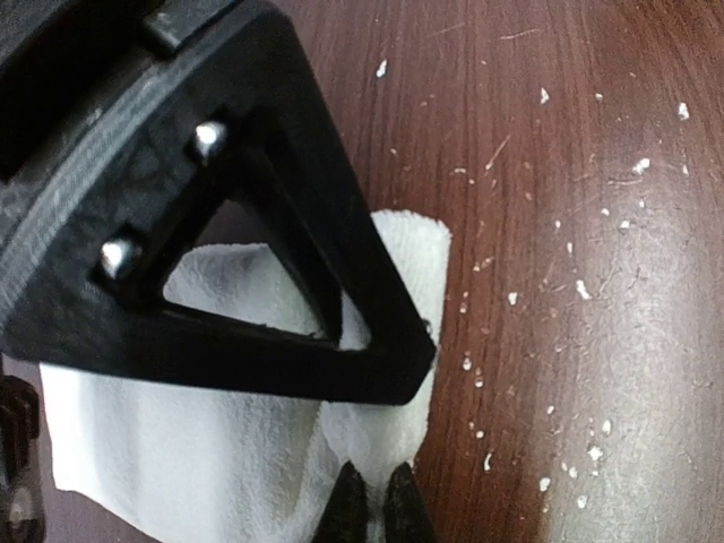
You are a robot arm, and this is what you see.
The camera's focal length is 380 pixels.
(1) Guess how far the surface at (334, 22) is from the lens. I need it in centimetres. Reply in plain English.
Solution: Measured from the camera, the surface at (334, 22) is 15.3 centimetres away.
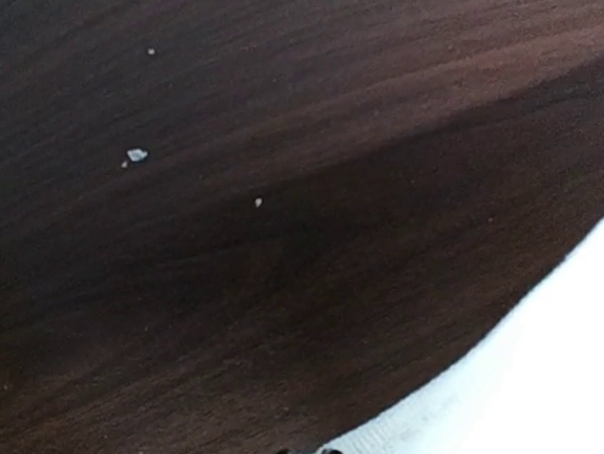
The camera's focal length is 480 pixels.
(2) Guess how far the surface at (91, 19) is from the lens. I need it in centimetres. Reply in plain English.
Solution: Measured from the camera, the surface at (91, 19) is 19.8 centimetres away.
